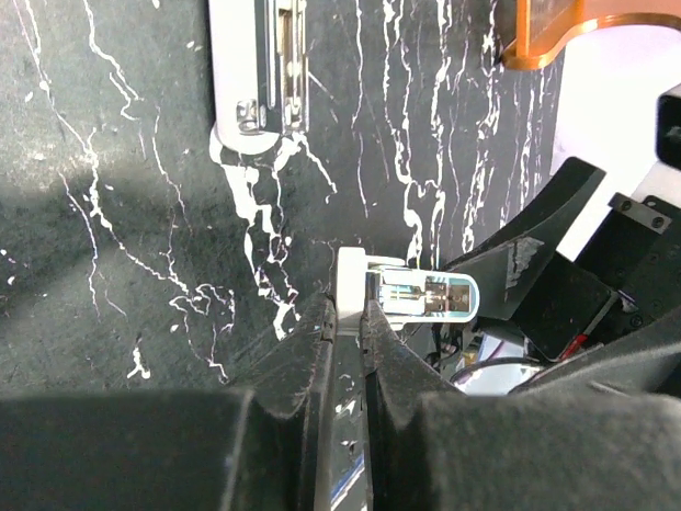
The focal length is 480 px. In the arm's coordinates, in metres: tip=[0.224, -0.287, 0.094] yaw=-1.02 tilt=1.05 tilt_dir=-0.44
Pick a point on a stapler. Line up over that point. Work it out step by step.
Stapler: at (256, 11)
Where the gripper would land: (183, 252)
Gap right in the image ≈ 0.031 m
Gap up in the image ≈ 0.089 m
Image right, in the arm's axes = (cos(yaw), sin(yaw)) = (cos(-1.02), sin(-1.02)) = (0.523, -0.852)
Image up, in the arm's axes = (-sin(yaw), cos(yaw)) = (0.852, 0.523)
Move = gap right × image right + gap up × image up = 0.031 × (0.523, -0.852) + 0.089 × (0.852, 0.523) = (0.092, 0.020) m
Target = tip + move = (0.224, -0.287) + (0.092, 0.020) = (0.316, -0.267) m
Length of the move = √(0.092² + 0.020²) = 0.094 m
Lined up already (within 0.02 m)? 0.094 ≥ 0.02, so no
